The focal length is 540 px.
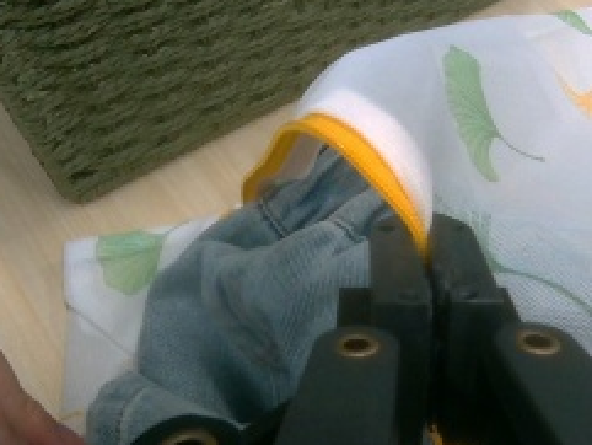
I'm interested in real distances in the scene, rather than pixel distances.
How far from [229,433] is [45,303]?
0.230 meters

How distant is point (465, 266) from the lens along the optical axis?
3.39 inches

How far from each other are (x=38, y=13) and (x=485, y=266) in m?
0.200

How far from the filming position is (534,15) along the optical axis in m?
0.357

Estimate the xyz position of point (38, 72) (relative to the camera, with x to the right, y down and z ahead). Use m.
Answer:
(-0.104, -0.061, 0.232)

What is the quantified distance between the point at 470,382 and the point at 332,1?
26.3 centimetres

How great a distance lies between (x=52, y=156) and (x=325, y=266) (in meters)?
0.178

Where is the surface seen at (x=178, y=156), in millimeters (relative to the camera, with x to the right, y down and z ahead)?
(-65, -37, 310)

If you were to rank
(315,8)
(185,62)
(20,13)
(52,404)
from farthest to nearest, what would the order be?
(315,8)
(185,62)
(52,404)
(20,13)

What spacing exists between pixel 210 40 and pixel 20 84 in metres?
0.084

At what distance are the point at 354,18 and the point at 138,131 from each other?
5.53 inches

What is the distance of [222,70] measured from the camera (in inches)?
11.14

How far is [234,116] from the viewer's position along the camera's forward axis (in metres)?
0.312

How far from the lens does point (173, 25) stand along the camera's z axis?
24.9cm

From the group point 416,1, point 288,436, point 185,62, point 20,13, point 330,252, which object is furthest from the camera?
point 416,1

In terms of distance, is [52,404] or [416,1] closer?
[52,404]

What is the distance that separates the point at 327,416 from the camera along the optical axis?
0.058 metres

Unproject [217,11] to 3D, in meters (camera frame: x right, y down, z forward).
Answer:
(-0.036, -0.100, 0.257)

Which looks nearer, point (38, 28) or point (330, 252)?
point (330, 252)

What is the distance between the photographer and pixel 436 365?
8.1 centimetres

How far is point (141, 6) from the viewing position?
23.5cm

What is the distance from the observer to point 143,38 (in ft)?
0.807

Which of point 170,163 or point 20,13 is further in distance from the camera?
point 170,163
